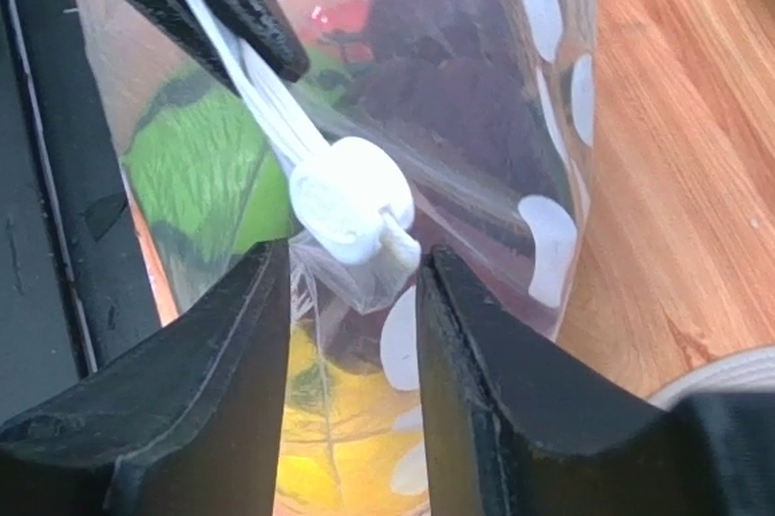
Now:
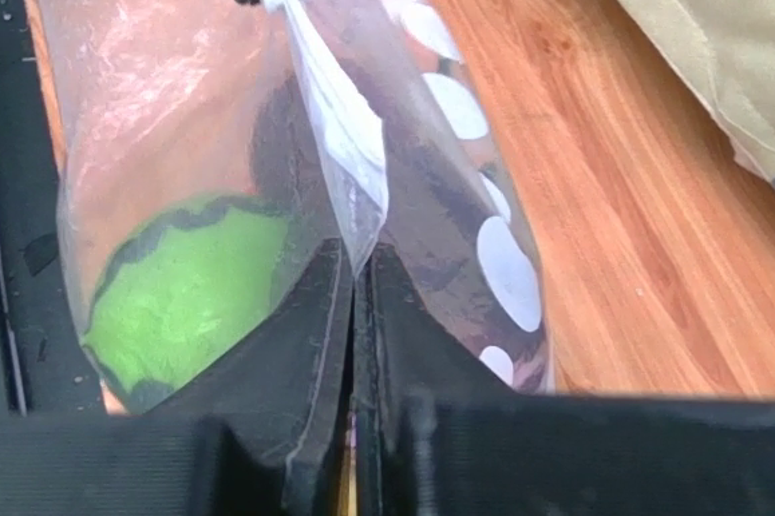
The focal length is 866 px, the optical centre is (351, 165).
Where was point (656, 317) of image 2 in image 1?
out of view
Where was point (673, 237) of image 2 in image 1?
out of view
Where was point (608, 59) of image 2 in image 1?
out of view
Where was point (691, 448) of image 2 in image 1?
on the gripper
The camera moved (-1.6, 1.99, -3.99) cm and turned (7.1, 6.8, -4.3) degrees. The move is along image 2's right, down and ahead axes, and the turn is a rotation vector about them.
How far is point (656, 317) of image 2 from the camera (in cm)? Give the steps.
Same point in image 1: out of view, so can't triangulate
Depth by eye ≈ 40.5 cm
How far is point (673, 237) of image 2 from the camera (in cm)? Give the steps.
Same point in image 1: out of view, so can't triangulate
Depth by eye ≈ 42.4 cm
